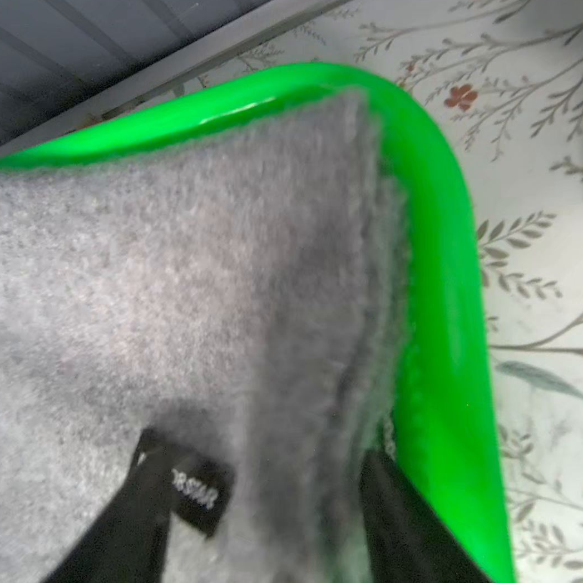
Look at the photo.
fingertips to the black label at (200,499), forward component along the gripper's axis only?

22 mm

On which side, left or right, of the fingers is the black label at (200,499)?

left

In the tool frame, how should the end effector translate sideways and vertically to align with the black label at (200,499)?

left: 27 mm, down: 45 mm

